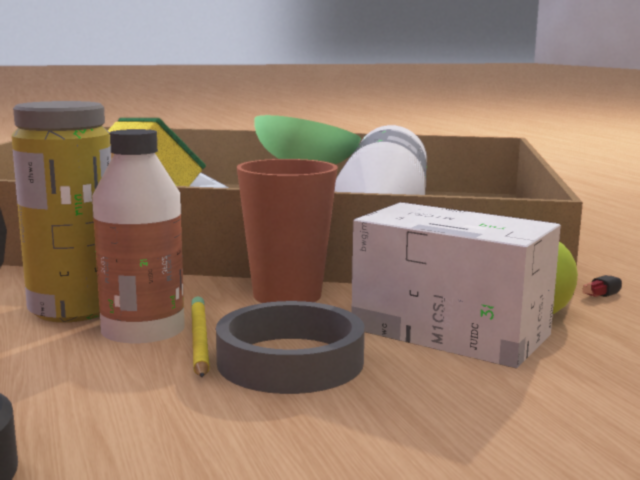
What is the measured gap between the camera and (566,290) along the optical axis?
547 millimetres

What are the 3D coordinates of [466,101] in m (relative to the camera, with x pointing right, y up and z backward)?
(0.455, 0.430, -2.442)

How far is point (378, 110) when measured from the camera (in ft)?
6.968

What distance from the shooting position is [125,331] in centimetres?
51.6

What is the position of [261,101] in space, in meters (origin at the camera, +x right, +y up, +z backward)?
(-0.176, 0.418, -2.369)

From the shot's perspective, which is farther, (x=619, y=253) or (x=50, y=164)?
(x=619, y=253)

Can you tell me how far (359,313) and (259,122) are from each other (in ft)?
1.217

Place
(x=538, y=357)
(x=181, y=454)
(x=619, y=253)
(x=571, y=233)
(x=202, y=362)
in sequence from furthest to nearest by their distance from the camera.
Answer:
(x=619, y=253) → (x=571, y=233) → (x=538, y=357) → (x=202, y=362) → (x=181, y=454)

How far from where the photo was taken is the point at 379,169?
2.362 feet

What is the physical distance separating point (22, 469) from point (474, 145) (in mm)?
744

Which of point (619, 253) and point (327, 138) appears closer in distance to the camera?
point (619, 253)

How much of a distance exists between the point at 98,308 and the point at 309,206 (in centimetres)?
16.6

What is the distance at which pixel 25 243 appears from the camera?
542 millimetres

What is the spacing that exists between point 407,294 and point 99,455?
0.223 metres

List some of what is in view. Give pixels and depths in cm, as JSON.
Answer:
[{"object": "plug", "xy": [603, 286], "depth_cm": 61.2}, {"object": "bowl", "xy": [305, 139], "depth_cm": 82.7}]

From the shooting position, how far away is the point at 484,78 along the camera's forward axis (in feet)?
12.352

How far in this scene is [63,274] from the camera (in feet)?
1.766

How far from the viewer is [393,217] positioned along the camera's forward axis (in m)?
0.532
